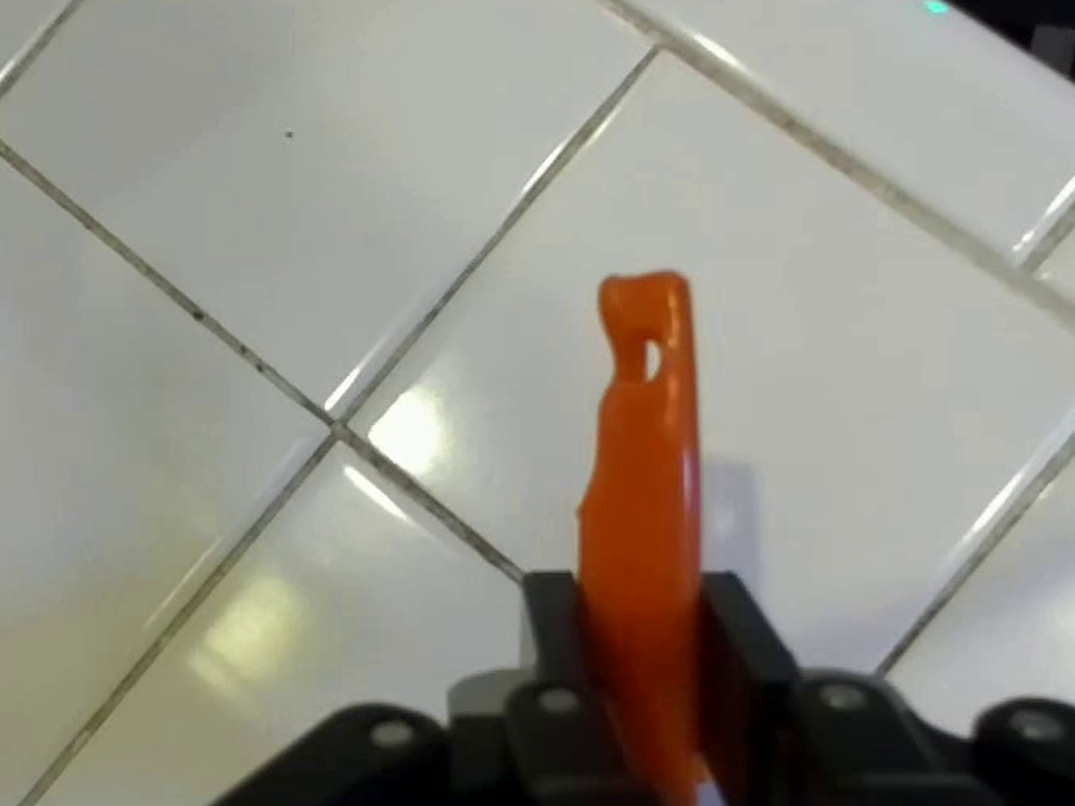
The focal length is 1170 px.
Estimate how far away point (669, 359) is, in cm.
15.7
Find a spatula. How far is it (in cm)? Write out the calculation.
Position in the image: (641, 518)
Endpoints: (578, 560), (699, 556)
Size in pixels = sqrt((699 - 578)^2 + (560 - 556)^2) = 121 px
Physical size ≈ 1.6 cm
Distance = focal length * physical size / size in pixels = 1170 * 1.6 / 121 = 15.5 cm
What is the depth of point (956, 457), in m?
0.220
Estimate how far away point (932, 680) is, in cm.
21.6
